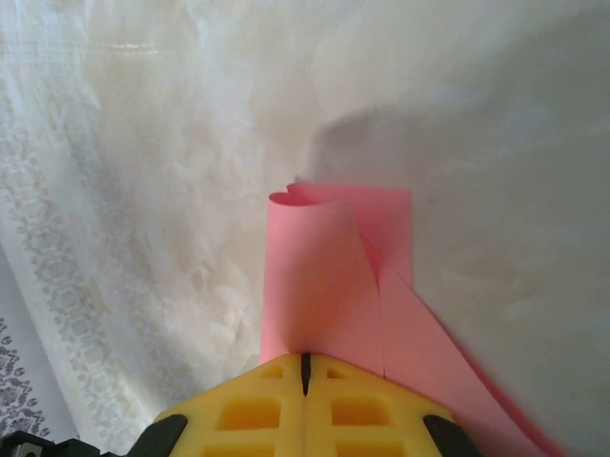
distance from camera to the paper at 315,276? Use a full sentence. The paper at 315,276 appears at a camera distance of 8.1cm.
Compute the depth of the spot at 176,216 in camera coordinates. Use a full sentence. The camera sees the spot at 176,216 at a depth of 12.4cm.
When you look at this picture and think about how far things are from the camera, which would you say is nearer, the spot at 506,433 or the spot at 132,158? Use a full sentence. Between the spot at 506,433 and the spot at 132,158, the one that comes first in depth is the spot at 506,433.
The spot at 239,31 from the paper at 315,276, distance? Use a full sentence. A straight line from the spot at 239,31 to the paper at 315,276 would be 5.4cm long.
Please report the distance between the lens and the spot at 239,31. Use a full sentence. The distance from the camera to the spot at 239,31 is 7.8cm.
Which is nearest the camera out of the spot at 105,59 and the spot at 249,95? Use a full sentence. Between the spot at 105,59 and the spot at 249,95, the lens is nearest to the spot at 249,95.
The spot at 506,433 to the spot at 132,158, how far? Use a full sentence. From the spot at 506,433 to the spot at 132,158 it is 13.6cm.
